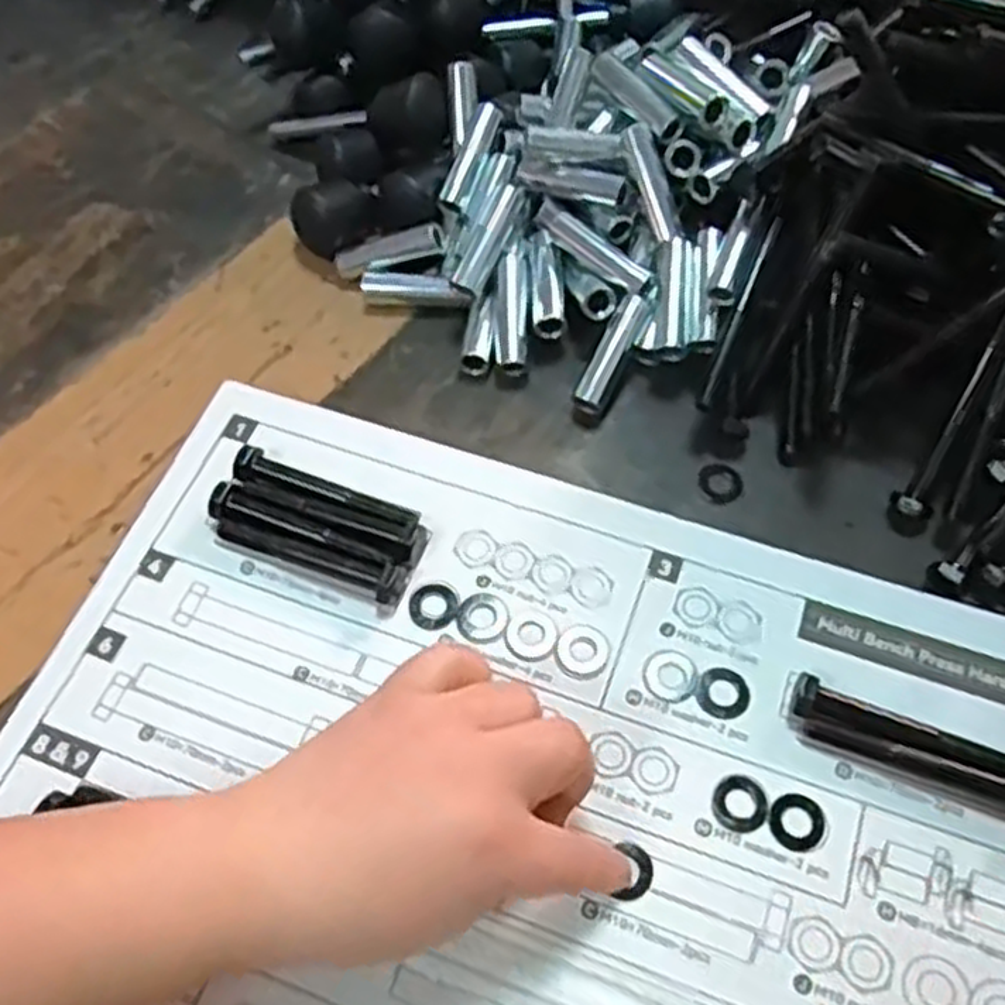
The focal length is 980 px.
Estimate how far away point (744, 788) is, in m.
0.346
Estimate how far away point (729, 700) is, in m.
0.366
